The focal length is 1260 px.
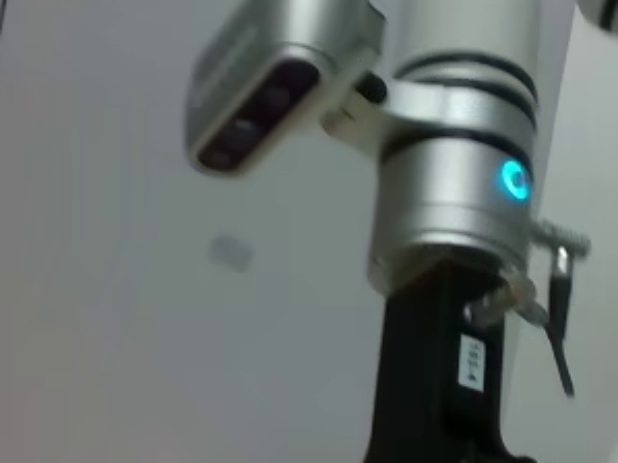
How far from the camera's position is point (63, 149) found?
0.89m

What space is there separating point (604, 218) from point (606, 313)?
0.19 metres

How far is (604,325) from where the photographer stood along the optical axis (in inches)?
100.86

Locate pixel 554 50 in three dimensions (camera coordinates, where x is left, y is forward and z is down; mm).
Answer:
(-165, 848, -121)

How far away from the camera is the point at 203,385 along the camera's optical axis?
874 mm

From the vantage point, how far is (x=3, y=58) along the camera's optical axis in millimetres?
902

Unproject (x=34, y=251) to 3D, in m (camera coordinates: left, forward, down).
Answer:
(0.196, 0.896, 0.014)

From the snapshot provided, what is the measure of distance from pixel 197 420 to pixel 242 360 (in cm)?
5.3

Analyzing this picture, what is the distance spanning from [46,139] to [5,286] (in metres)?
0.11

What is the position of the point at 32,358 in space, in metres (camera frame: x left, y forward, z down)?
(0.197, 0.894, 0.091)

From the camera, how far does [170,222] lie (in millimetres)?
881

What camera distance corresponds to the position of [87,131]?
89.2cm

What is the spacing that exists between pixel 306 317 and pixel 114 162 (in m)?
0.18

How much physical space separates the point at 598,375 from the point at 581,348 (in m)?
0.06

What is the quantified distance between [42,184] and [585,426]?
1881 millimetres

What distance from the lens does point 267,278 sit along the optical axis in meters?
0.87

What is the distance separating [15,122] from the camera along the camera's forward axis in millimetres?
899

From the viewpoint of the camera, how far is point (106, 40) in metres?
0.89
